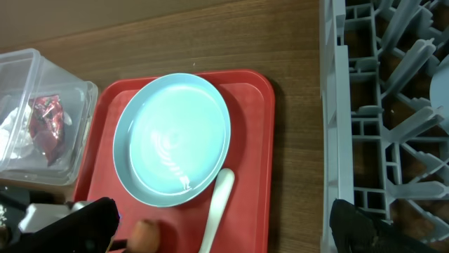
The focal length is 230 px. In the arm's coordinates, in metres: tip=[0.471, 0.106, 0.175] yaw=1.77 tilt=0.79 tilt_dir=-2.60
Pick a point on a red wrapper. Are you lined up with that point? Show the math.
Red wrapper: pixel (45, 127)
Going straight down, the gripper lands at: (273, 203)
Offset right in the image ≈ -0.383 m
Offset up in the image ≈ 0.118 m
Image right, in the arm's axes = (cos(yaw), sin(yaw)) = (cos(1.77), sin(1.77)) = (-0.198, 0.980)
Image up, in the arm's axes = (-sin(yaw), cos(yaw)) = (-0.980, -0.198)
Move = offset right × image right + offset up × image up = -0.383 × (-0.198, 0.980) + 0.118 × (-0.980, -0.198) = (-0.040, -0.399) m
Goal = tip + move = (0.471, 0.106) + (-0.040, -0.399) = (0.431, -0.293) m
Length of the move = √((-0.040)² + (-0.399)²) = 0.401 m
Lined up (within 0.02 m)? 0.401 ≥ 0.02, so no
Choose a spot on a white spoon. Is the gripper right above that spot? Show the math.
White spoon: pixel (225, 178)
Going straight down, the gripper lands at: (273, 203)
Offset right in the image ≈ -0.054 m
Offset up in the image ≈ 0.028 m
Image right, in the arm's axes = (cos(yaw), sin(yaw)) = (cos(1.77), sin(1.77)) = (-0.198, 0.980)
Image up, in the arm's axes = (-sin(yaw), cos(yaw)) = (-0.980, -0.198)
Move = offset right × image right + offset up × image up = -0.054 × (-0.198, 0.980) + 0.028 × (-0.980, -0.198) = (-0.017, -0.058) m
Goal = tip + move = (0.471, 0.106) + (-0.017, -0.058) = (0.454, 0.048) m
Length of the move = √((-0.017)² + (-0.058)²) = 0.060 m
Lined up (within 0.02 m)? 0.060 ≥ 0.02, so no
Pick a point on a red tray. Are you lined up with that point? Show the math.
Red tray: pixel (243, 87)
Going straight down, the gripper lands at: (273, 203)
Offset right in the image ≈ -0.031 m
Offset up in the image ≈ 0.148 m
Image right, in the arm's axes = (cos(yaw), sin(yaw)) = (cos(1.77), sin(1.77)) = (-0.198, 0.980)
Image up, in the arm's axes = (-sin(yaw), cos(yaw)) = (-0.980, -0.198)
Move = offset right × image right + offset up × image up = -0.031 × (-0.198, 0.980) + 0.148 × (-0.980, -0.198) = (-0.139, -0.060) m
Goal = tip + move = (0.471, 0.106) + (-0.139, -0.060) = (0.332, 0.046) m
Length of the move = √((-0.139)² + (-0.060)²) = 0.151 m
Lined up (within 0.02 m)? 0.151 ≥ 0.02, so no
